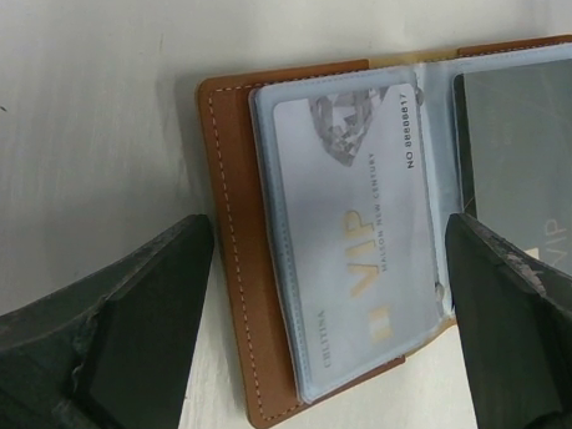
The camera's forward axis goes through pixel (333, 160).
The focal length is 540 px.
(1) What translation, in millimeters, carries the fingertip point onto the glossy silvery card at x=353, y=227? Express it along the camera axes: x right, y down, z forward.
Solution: [8, 2, 12]
